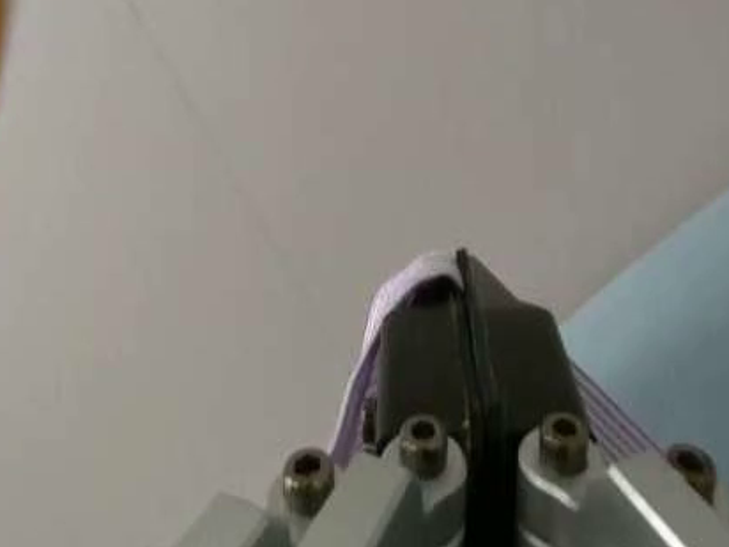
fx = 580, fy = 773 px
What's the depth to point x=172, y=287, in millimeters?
About 642 millimeters
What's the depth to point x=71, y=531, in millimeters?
About 774 millimeters
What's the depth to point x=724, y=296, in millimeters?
About 436 millimeters
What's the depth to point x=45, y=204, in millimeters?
About 666 millimeters
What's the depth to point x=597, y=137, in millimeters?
About 531 millimeters
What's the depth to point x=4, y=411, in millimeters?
About 766 millimeters
